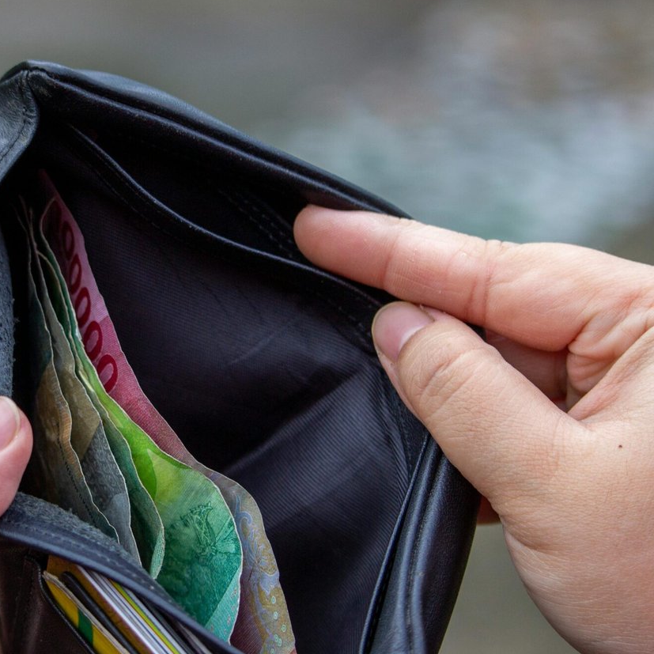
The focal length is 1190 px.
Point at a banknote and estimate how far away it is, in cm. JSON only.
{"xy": [122, 386], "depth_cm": 23.5}
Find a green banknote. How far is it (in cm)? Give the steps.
Location: (175, 498)
Edges: (38, 232), (232, 631)
Apparent span = √((232 - 38)² + (631 - 232)²) = 444 px
True span ≈ 8.4 cm
Distance = focal length · true span / apparent span = 1190 · 8.4 / 444 = 22.5 cm
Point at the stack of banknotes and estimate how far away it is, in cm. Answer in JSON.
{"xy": [138, 454], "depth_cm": 22.6}
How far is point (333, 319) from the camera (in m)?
0.248
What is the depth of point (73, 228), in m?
0.250
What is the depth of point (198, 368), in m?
0.258
